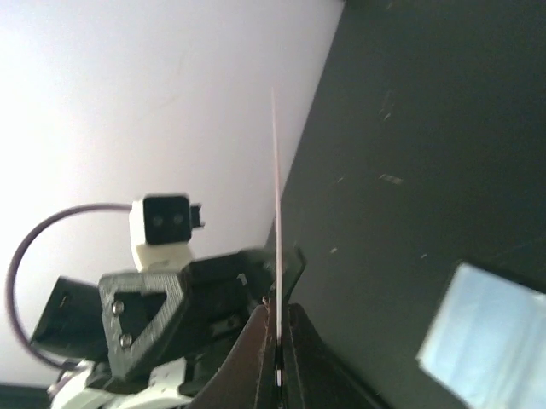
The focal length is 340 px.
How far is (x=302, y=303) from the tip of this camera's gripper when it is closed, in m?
0.432

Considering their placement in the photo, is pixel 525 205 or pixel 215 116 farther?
pixel 215 116

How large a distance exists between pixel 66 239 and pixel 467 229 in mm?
665

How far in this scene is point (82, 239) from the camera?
64.8 cm

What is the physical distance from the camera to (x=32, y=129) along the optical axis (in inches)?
23.79

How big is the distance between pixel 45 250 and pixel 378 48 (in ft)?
2.289

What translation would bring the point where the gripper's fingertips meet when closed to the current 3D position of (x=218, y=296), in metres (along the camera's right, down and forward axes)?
(-0.044, 0.041, 0.177)

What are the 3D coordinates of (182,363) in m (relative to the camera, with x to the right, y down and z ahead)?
(-0.105, 0.192, 0.403)

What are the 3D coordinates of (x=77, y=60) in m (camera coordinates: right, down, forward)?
(-0.362, -0.273, 0.622)

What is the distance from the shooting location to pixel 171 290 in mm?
188

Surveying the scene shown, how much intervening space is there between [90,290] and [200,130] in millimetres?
488

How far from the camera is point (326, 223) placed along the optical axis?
1.694 feet

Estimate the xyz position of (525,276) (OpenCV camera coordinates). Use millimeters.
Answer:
(189, 52, 243)

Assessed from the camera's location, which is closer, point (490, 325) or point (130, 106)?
point (490, 325)

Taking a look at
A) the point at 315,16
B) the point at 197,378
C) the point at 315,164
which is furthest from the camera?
the point at 315,16

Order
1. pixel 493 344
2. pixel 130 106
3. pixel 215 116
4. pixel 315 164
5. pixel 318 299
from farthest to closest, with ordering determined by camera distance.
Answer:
pixel 215 116 > pixel 130 106 > pixel 315 164 > pixel 318 299 > pixel 493 344

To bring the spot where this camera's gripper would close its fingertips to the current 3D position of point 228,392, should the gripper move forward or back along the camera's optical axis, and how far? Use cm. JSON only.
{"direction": "back", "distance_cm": 4.1}

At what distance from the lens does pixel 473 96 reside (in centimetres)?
33.7

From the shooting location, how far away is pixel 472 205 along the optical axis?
0.987 ft

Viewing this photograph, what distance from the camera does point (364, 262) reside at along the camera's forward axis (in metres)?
0.408

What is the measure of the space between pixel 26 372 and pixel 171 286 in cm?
66.7

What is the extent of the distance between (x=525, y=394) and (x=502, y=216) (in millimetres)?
131

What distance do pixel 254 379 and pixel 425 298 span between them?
30.2cm

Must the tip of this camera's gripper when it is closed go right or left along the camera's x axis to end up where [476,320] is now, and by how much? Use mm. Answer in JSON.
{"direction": "right", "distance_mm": 157}

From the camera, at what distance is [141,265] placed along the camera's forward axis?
0.868 feet

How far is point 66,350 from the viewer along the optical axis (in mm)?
273

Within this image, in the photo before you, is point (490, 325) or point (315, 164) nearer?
point (490, 325)
